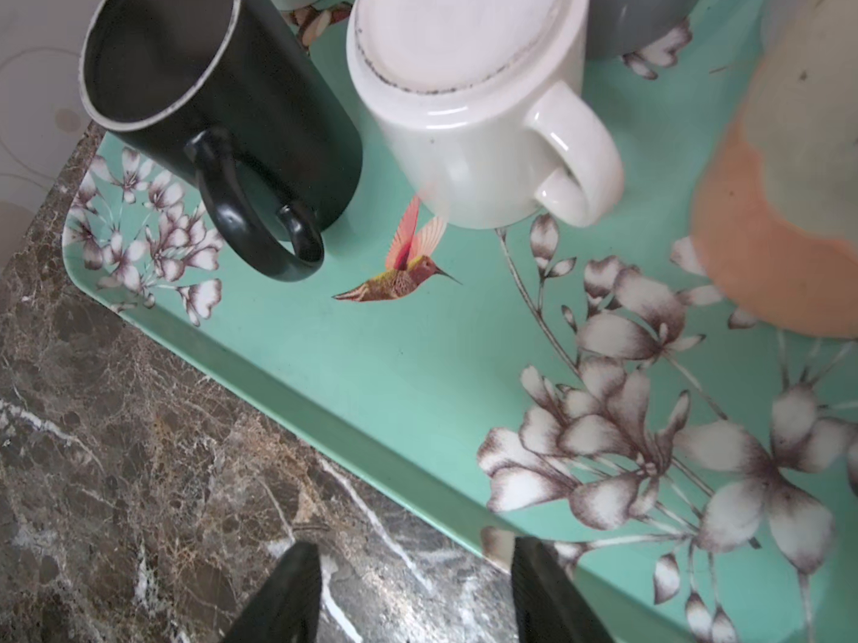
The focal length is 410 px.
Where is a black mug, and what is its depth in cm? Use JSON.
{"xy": [204, 84], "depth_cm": 14.0}
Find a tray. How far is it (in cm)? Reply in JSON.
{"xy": [804, 442], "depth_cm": 15.1}
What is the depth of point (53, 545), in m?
0.26
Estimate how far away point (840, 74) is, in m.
0.09
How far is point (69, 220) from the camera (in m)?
0.28
